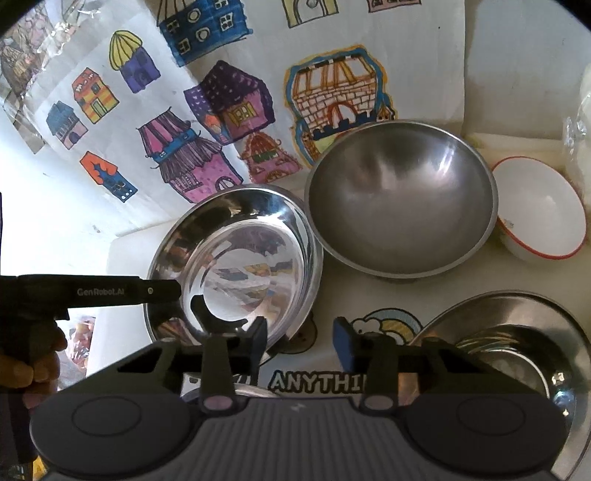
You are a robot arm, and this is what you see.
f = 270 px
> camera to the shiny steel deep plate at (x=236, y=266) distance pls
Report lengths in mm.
Around 210 mm.
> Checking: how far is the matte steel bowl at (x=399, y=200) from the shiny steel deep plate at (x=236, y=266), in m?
I'd say 0.131 m.
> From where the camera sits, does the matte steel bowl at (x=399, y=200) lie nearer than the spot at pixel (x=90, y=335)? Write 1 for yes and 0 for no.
1
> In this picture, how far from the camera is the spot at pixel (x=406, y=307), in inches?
I'd say 7.0 in.
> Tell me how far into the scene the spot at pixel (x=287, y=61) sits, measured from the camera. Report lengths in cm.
Looks like 15.2 cm.
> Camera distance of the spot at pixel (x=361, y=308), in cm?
Looks like 18.8 cm.
